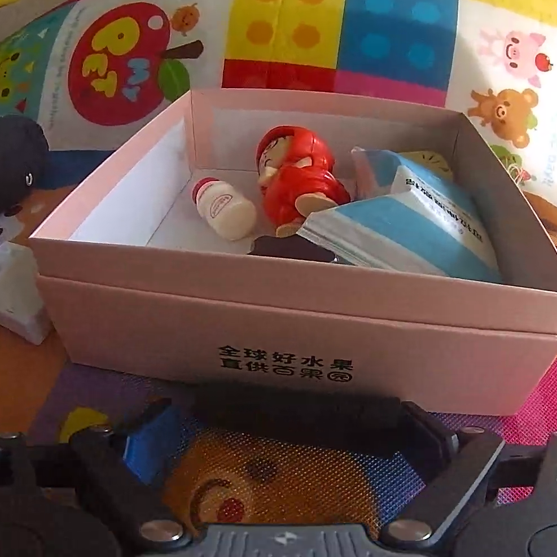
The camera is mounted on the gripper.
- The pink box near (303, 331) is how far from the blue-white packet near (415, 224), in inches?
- Around 2.7 in
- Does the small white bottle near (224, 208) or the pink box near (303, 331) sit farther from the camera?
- The small white bottle
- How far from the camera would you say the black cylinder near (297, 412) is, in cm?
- Around 14.0 cm
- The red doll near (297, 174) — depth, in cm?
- Around 21.8 cm
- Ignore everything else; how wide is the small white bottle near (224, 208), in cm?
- Around 2.6 cm
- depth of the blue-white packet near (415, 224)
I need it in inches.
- Around 6.5 in
